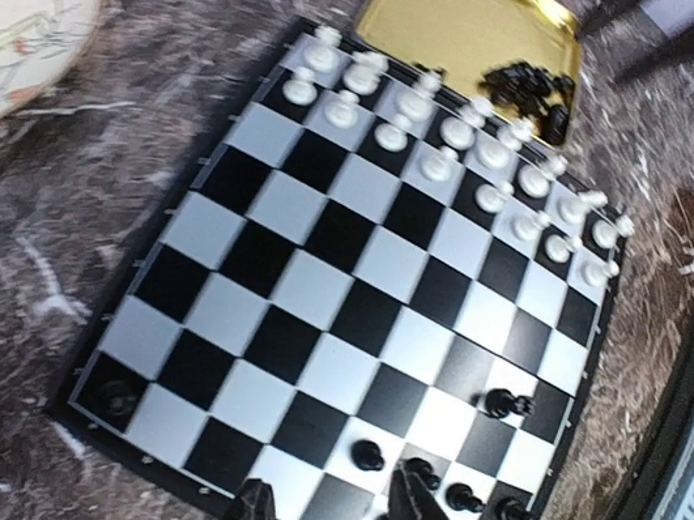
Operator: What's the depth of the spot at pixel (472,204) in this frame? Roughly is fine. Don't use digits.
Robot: twenty-six centimetres
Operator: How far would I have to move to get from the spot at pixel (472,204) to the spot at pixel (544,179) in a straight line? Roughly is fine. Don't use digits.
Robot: six centimetres
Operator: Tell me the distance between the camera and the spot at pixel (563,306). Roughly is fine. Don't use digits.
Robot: twenty-six centimetres
